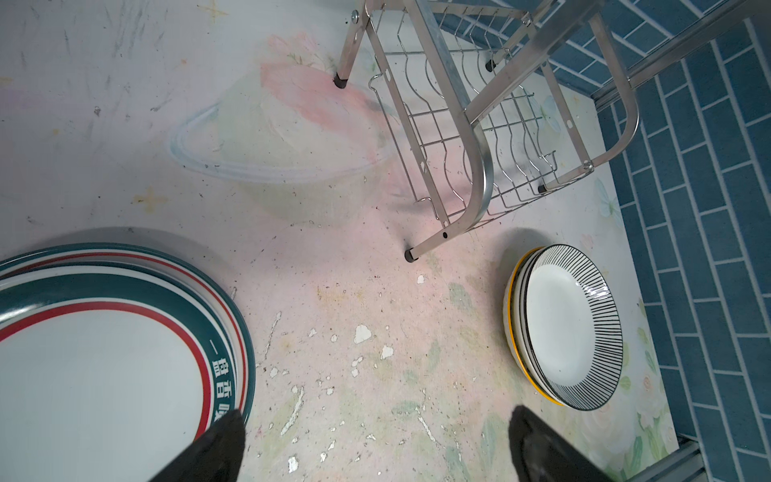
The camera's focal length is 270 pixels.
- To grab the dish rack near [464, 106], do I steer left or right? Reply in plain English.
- The dish rack? right.
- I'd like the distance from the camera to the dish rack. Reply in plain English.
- Depth: 20.2 centimeters.
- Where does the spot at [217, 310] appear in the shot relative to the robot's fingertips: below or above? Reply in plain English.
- In the shot, the spot at [217, 310] is above the robot's fingertips.
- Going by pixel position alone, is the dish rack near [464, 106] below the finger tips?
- No.
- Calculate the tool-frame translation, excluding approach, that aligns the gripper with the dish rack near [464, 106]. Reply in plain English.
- Move 6.6 centimeters to the right and 9.2 centimeters up.
